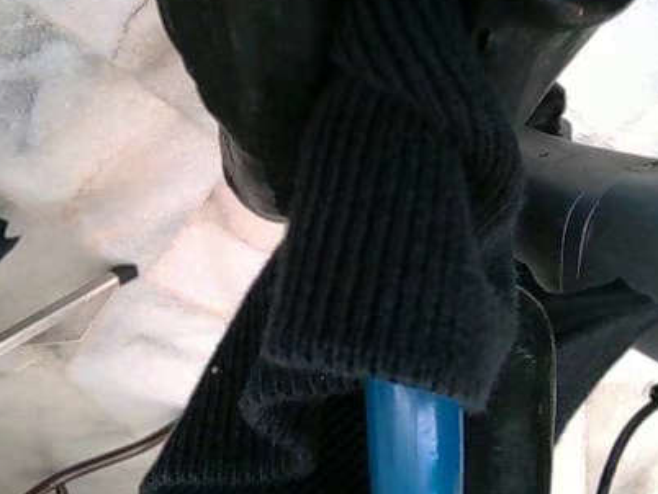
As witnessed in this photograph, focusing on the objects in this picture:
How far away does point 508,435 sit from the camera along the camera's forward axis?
11.2 cm

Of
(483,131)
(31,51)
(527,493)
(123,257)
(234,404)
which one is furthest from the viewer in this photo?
(123,257)

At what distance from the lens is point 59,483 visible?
109.7 centimetres

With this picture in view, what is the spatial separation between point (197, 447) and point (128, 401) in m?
1.185

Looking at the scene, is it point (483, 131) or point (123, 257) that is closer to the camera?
point (483, 131)

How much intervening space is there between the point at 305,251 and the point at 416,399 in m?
0.023

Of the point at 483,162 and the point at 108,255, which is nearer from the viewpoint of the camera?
the point at 483,162

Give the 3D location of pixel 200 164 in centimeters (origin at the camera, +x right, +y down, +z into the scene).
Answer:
(-18.2, -11.7, 92.9)

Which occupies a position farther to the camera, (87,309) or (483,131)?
(87,309)

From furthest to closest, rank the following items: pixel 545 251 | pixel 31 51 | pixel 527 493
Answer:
pixel 31 51 > pixel 545 251 > pixel 527 493

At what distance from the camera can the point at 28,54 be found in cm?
85.5

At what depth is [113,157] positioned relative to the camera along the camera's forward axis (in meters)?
0.925

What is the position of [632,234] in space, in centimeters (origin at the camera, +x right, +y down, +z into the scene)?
(12.2, -0.5, 26.2)

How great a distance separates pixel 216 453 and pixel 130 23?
0.845 m

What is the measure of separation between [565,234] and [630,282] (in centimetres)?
3.7

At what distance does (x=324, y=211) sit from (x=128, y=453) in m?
1.188

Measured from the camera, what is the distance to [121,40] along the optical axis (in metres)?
0.843

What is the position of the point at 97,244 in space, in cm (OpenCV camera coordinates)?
(-35.4, -0.4, 100.2)

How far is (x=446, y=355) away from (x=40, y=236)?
104.0 centimetres

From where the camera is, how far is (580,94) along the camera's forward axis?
876 mm

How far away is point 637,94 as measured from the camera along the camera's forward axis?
0.880 metres

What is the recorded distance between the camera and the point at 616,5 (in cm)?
7.4

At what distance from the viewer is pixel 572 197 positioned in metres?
0.293
